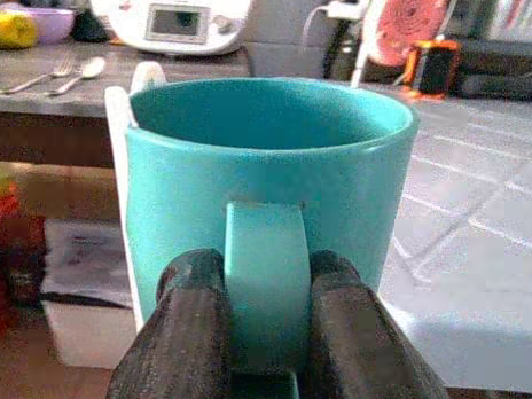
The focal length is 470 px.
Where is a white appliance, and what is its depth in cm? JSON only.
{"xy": [200, 20], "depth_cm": 90.4}
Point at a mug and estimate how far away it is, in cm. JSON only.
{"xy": [271, 172], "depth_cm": 9.1}
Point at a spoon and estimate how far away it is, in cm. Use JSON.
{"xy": [94, 65], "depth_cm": 72.8}
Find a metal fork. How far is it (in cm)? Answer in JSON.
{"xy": [62, 69], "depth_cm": 75.4}
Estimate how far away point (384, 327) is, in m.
0.070
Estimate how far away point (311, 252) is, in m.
0.103
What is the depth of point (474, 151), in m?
0.503
